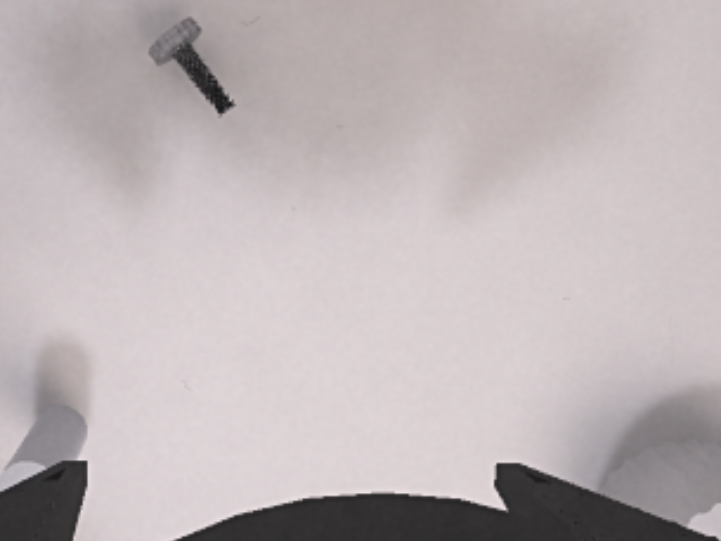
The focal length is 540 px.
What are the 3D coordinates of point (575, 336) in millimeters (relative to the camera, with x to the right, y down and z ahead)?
(55, 16, 178)

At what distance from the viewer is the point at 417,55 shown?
14.6cm

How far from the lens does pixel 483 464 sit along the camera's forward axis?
0.18m

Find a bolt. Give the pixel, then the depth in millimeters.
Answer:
(190, 62), 123 millimeters

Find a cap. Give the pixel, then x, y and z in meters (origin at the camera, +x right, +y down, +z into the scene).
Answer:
(46, 445), at (-0.081, 0.045, 0.129)

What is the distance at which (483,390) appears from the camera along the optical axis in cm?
17.6

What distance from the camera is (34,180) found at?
0.422ft

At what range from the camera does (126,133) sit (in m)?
0.13

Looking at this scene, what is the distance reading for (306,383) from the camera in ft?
0.54

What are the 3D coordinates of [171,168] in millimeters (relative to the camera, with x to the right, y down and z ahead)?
(-52, -28, 137)

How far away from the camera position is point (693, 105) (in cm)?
16.8

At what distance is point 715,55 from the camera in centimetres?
16.5
